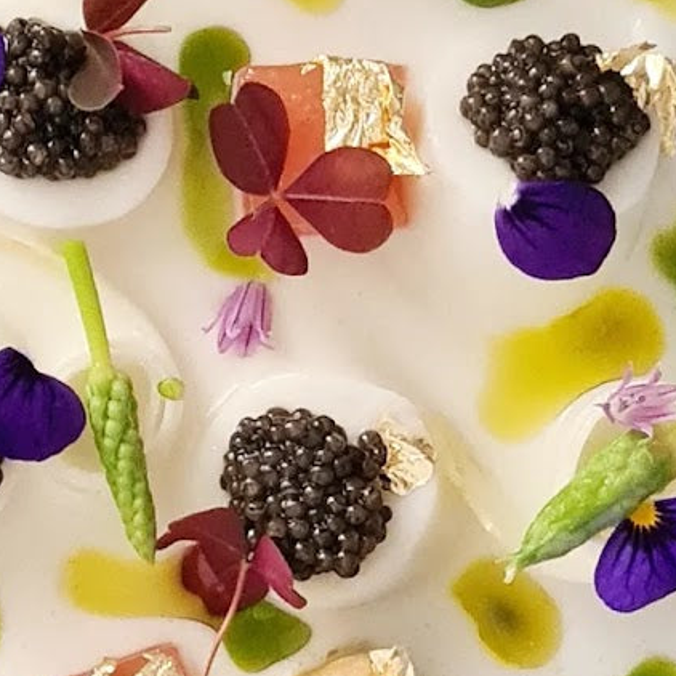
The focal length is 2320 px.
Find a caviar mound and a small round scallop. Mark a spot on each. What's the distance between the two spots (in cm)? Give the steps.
Caviar mound: pixel (45, 112), depth: about 24.1 cm
Small round scallop: pixel (34, 191), depth: about 24.9 cm
Offset across the image: about 0.8 cm
Depth offset = 24.9 - 24.1 = 0.8 cm
Total distance = sqrt(offset across the image^2 + depth offset^2) = sqrt(0.8^2 + 0.8^2) = 1.1 cm
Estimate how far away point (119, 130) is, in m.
0.246
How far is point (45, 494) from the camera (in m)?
0.255
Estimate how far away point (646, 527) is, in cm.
24.1
